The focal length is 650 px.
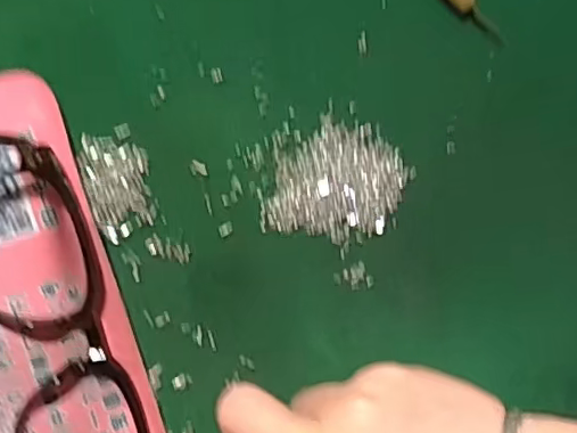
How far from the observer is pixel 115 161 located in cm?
25.1

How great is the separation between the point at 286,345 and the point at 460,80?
5.08 inches

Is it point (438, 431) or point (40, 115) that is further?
point (40, 115)

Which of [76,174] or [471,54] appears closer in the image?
[76,174]

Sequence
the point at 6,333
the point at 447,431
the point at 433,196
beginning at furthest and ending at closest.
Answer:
the point at 433,196, the point at 6,333, the point at 447,431

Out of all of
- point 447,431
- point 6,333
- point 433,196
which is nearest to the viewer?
point 447,431

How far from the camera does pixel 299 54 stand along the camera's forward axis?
0.263 metres

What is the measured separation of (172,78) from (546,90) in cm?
15.4

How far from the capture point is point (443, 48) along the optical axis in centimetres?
26.9

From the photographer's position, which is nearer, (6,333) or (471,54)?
(6,333)

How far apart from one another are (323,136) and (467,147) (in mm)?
59

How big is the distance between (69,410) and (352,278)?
4.68 inches

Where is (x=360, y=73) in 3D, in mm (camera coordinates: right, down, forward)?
(29, -58, 265)

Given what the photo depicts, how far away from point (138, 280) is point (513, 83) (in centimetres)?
17.3

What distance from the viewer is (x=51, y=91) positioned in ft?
0.808

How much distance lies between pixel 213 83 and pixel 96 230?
0.073 m

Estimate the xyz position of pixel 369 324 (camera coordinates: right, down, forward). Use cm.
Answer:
(3.2, 4.3, 26.1)

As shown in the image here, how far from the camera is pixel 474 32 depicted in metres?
0.271

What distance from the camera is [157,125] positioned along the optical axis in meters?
0.255

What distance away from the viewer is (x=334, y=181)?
26.2cm

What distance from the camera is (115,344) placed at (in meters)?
0.247

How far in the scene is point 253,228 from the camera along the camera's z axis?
257 mm

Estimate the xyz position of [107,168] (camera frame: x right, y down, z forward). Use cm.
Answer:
(-6.9, -1.8, 25.0)
